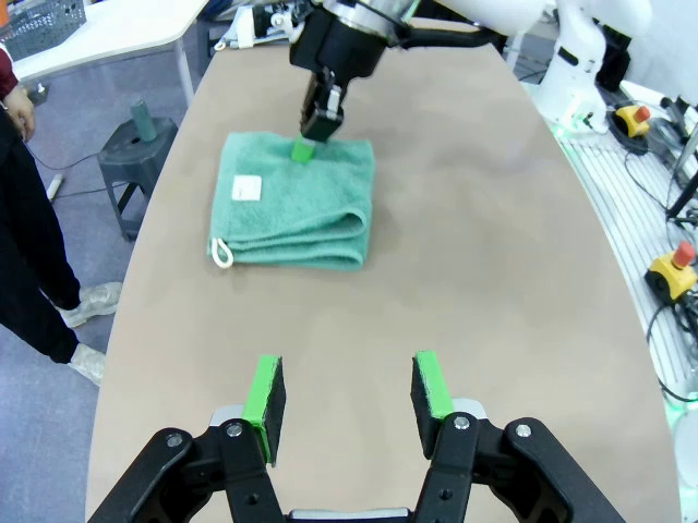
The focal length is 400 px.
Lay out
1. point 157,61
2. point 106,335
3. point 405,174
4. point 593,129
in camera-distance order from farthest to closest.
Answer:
point 157,61, point 106,335, point 593,129, point 405,174

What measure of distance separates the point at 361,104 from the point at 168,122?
1.029 meters

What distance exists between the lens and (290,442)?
0.311 metres

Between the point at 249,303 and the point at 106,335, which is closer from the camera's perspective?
the point at 249,303

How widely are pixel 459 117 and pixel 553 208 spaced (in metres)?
0.213

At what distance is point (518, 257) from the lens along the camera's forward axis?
428mm

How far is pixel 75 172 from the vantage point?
1.749 metres

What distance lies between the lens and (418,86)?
24.52 inches

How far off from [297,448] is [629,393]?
1.145 ft

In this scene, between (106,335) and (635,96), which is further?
(106,335)

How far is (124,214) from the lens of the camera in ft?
5.080

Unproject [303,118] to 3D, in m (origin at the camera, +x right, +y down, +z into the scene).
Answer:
(-0.046, -0.163, 0.405)

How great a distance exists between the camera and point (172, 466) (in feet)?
0.276

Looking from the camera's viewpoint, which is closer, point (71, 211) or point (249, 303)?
point (249, 303)

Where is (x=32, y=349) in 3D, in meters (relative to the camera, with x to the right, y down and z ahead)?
(-1.260, 0.320, 1.204)

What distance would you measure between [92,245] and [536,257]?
5.635 feet

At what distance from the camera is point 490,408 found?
331mm

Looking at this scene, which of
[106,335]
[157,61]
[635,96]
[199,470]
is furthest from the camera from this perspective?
[157,61]

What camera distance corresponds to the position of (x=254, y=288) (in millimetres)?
393

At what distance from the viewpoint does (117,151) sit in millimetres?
1201

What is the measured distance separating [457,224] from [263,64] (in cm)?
47.9

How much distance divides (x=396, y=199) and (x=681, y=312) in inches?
22.97

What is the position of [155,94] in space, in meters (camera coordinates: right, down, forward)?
(-1.215, -1.115, 2.141)
